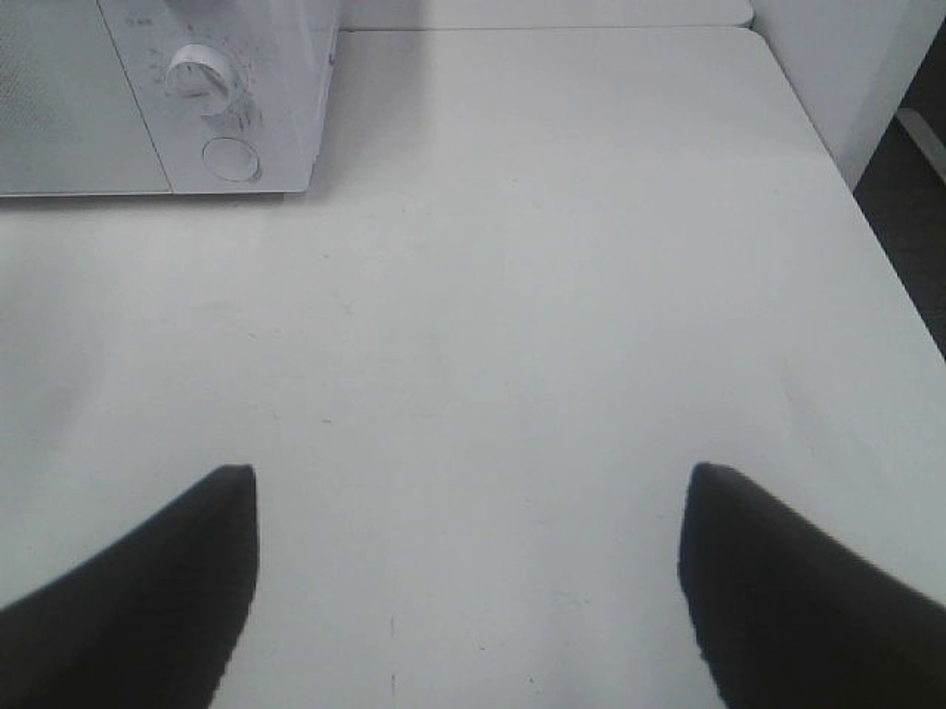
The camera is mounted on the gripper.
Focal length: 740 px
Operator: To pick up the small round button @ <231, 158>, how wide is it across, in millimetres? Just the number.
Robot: 34
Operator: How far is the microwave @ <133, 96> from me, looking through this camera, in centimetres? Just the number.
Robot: 45.1
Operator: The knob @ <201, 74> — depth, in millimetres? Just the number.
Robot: 422
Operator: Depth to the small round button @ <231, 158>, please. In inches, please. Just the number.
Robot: 19.2
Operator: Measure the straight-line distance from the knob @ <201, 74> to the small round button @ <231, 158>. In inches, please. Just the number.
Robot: 2.9
